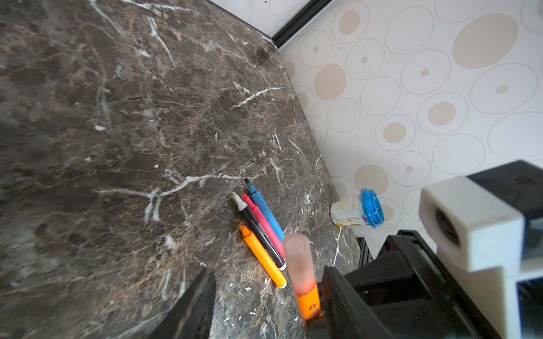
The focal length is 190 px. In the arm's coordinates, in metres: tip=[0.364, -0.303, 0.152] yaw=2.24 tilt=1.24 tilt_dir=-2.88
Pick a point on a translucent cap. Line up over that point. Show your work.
Translucent cap: pixel (297, 247)
Spot straight below the gripper: (154, 288)
Offset right in the image ≈ 0.012 m
Offset up in the image ≈ 0.013 m
Image right, in the arm's axes = (cos(yaw), sin(yaw)) = (cos(2.24), sin(2.24)) = (-0.620, 0.784)
Image up, in the arm's axes = (-sin(yaw), cos(yaw)) = (-0.784, -0.620)
Move = offset right × image right + offset up × image up = 0.012 × (-0.620, 0.784) + 0.013 × (-0.784, -0.620) = (-0.018, 0.001) m
Goal = tip + move = (0.364, -0.303) + (-0.018, 0.001) = (0.346, -0.302) m
Length of the move = √((-0.018)² + 0.001²) = 0.018 m
Lined up before the move (within 0.02 m)? 0.018 < 0.02, so yes
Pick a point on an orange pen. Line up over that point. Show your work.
Orange pen: pixel (251, 241)
Spot straight below the gripper: (154, 288)
Offset right in the image ≈ 0.106 m
Offset up in the image ≈ 0.055 m
Image right, in the arm's axes = (cos(yaw), sin(yaw)) = (cos(2.24), sin(2.24)) = (-0.620, 0.784)
Image up, in the arm's axes = (-sin(yaw), cos(yaw)) = (-0.784, -0.620)
Move = offset right × image right + offset up × image up = 0.106 × (-0.620, 0.784) + 0.055 × (-0.784, -0.620) = (-0.109, 0.049) m
Goal = tip + move = (0.364, -0.303) + (-0.109, 0.049) = (0.255, -0.254) m
Length of the move = √((-0.109)² + 0.049²) = 0.120 m
Lined up before the move (within 0.02 m)? 0.120 ≥ 0.02, so no
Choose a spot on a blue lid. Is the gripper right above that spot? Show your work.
Blue lid: pixel (372, 208)
Spot straight below the gripper: (154, 288)
Offset right in the image ≈ 0.406 m
Offset up in the image ≈ 0.165 m
Image right, in the arm's axes = (cos(yaw), sin(yaw)) = (cos(2.24), sin(2.24)) = (-0.620, 0.784)
Image up, in the arm's axes = (-sin(yaw), cos(yaw)) = (-0.784, -0.620)
Move = offset right × image right + offset up × image up = 0.406 × (-0.620, 0.784) + 0.165 × (-0.784, -0.620) = (-0.381, 0.216) m
Goal = tip + move = (0.364, -0.303) + (-0.381, 0.216) = (-0.017, -0.087) m
Length of the move = √((-0.381)² + 0.216²) = 0.438 m
Lined up (within 0.02 m)? 0.438 ≥ 0.02, so no
